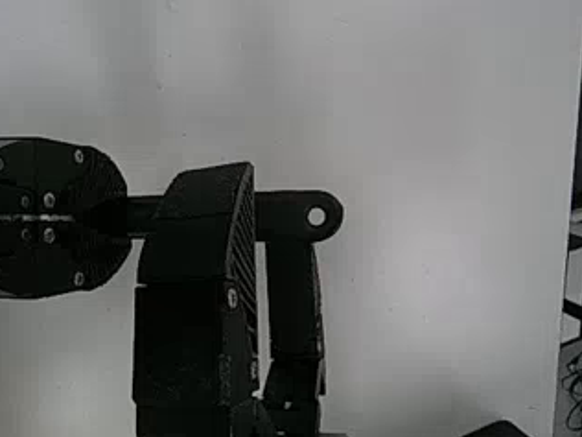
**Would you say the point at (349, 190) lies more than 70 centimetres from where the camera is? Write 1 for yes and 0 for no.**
0

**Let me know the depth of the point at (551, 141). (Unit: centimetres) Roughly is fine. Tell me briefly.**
Maybe 37 centimetres.

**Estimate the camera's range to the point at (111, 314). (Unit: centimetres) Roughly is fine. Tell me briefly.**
I'd estimate 27 centimetres.

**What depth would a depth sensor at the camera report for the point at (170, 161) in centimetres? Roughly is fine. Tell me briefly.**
The camera is 26 centimetres from the point at (170, 161).

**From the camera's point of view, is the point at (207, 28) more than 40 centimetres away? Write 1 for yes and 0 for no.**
0

